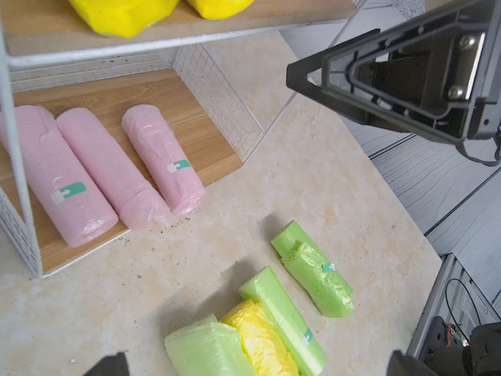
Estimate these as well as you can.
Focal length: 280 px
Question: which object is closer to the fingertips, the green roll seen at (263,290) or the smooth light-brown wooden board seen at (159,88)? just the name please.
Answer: green roll

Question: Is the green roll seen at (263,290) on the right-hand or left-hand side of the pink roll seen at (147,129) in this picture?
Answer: right

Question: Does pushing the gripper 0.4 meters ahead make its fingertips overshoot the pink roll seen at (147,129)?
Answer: yes

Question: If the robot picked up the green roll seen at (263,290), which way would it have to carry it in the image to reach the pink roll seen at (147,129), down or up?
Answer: up

